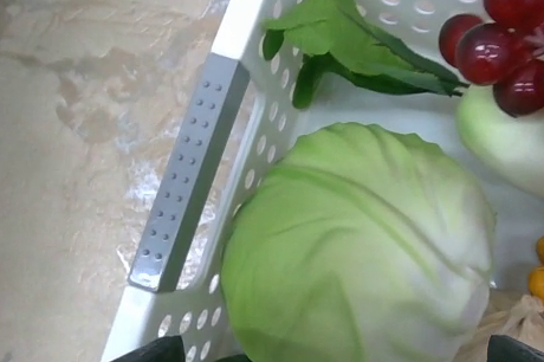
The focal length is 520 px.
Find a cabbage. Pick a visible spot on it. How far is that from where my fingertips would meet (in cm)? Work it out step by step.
Where the fingertips would meet: pixel (334, 331), depth: about 14.6 cm
Cabbage: pixel (358, 256), depth: about 14.9 cm
Forward = object depth - fingertip depth = 14.9 - 14.6 = 0.3 cm
Right of the fingertips: about 0.7 cm
Down from the fingertips: about -2.1 cm
Straight-line distance = sqrt(forward^2 + right^2 + down^2) = sqrt(0.3^2 + 0.7^2 + (-2.1)^2) = 2.2 cm
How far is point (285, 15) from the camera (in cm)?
17.8
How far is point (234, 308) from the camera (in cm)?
16.6
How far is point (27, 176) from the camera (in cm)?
25.4
